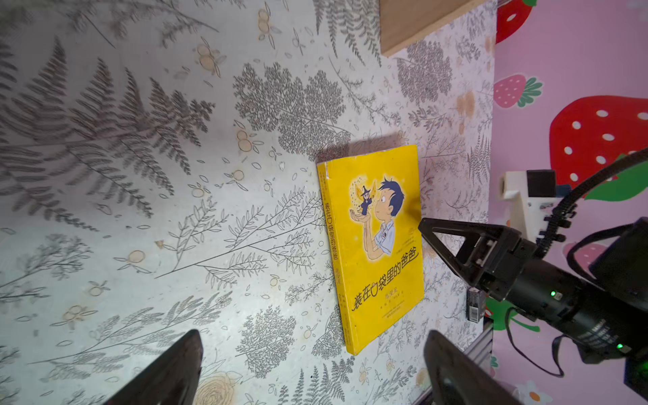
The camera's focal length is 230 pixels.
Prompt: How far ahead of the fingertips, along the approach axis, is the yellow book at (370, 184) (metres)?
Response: roughly 0.178 metres

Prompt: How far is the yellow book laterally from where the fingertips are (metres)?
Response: 0.061 metres right

